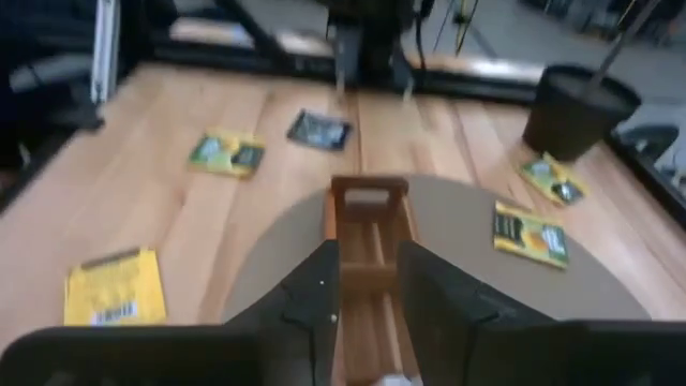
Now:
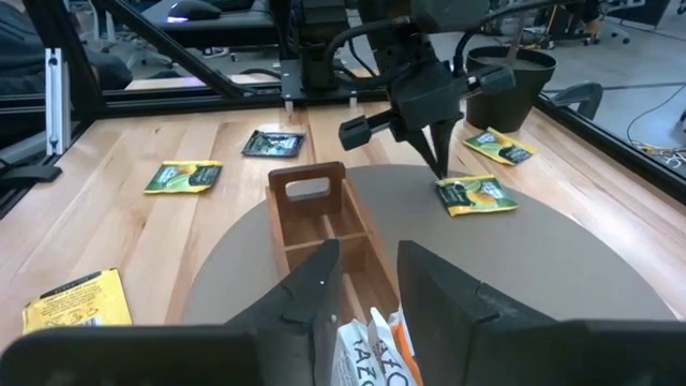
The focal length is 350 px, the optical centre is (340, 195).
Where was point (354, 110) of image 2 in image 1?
[407, 107]
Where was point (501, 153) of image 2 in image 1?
[553, 189]
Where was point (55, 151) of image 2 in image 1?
[99, 98]
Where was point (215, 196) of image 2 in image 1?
[256, 183]
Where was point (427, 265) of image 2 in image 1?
on the gripper
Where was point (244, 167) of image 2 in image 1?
[288, 154]
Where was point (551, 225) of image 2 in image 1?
[592, 285]
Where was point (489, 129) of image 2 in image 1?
[545, 155]
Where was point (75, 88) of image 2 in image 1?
[125, 29]
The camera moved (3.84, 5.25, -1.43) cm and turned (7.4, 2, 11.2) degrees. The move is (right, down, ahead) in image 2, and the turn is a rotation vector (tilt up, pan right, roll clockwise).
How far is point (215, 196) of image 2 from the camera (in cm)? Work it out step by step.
Match in image 1: (256, 183)
Lens distortion: small
With the camera's turn undone = (256, 183) rotated by (-7.4, -2, -11.2) degrees = (246, 246)
Disparity in y = 246 - 196 = 50 px
Pixels from centre = 246 - 195 = 51 px
Depth = (focal length * move down - pixels from centre * move ahead) / disparity = (350 * 5.25 - 51 * (-1.43)) / 50 = (1837.5 - (-72.93)) / 50 = 1910.43 / 50 = 38.2 cm
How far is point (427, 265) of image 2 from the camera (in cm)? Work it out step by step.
Match in image 1: it moves with the camera, so can't triangulate
Depth: about 8.6 cm
